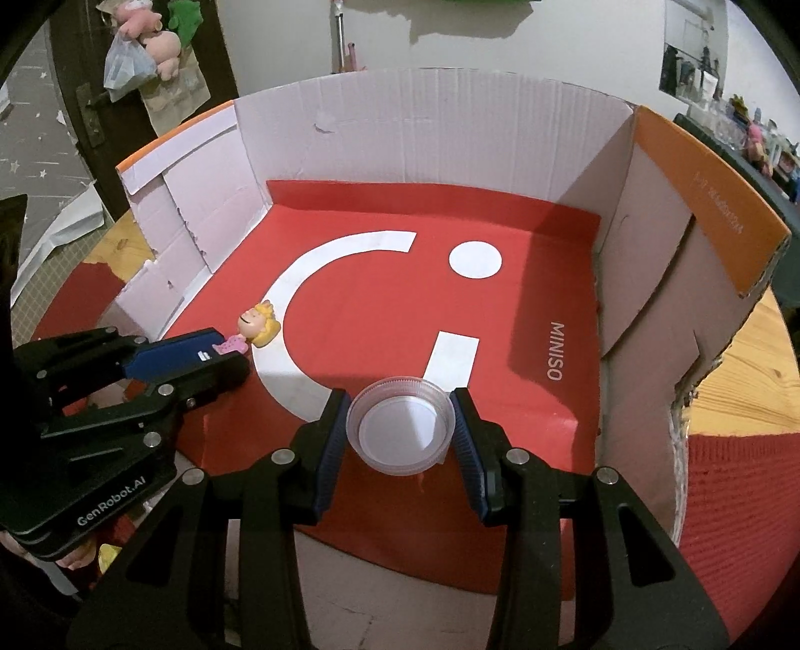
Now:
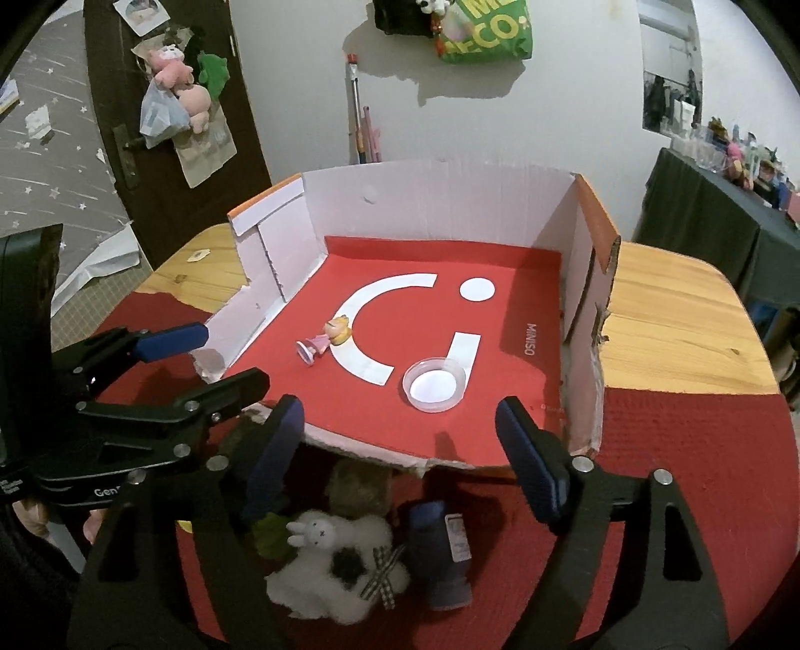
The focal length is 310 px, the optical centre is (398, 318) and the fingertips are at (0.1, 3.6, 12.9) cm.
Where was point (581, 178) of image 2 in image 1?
[648, 112]
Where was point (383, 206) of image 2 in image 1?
[343, 136]
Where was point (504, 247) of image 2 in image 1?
[516, 198]
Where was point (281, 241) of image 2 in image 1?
[202, 193]
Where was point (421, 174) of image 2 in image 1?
[398, 90]
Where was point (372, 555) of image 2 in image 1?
out of view
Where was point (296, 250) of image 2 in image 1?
[226, 202]
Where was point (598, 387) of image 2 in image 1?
[679, 479]
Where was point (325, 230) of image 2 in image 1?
[267, 172]
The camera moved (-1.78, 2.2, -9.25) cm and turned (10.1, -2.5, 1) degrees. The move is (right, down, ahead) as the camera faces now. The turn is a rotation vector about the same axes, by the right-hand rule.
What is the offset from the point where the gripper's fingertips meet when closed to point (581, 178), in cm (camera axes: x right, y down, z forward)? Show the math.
Same point in image 1: (648, 112)
Lens distortion: too large to triangulate
Estimated depth ≈ 19.3 cm
Right of the camera ≈ 14.4 cm
Down from the camera ≈ -11.0 cm
Offset = (right, down, depth) - fingertips = (14.4, -11.0, 19.3) - (0.1, 3.6, 12.9) = (14.3, -14.6, 6.4) cm
Between the fingers? no
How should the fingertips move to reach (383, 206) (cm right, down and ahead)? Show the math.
Same point in image 1: (343, 136)
Lens distortion: too large to triangulate
Estimated depth ≈ 29.7 cm
Right of the camera ≈ -1.5 cm
Down from the camera ≈ -11.3 cm
Offset = (right, down, depth) - fingertips = (-1.5, -11.3, 29.7) - (0.1, 3.6, 12.9) = (-1.6, -14.9, 16.8) cm
Between the fingers? no
